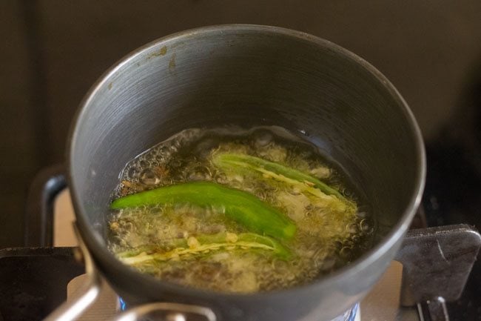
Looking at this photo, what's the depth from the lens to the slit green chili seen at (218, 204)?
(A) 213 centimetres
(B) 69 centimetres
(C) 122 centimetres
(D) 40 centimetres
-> (D)
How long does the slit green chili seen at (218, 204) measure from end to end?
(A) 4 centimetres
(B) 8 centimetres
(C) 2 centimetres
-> (B)
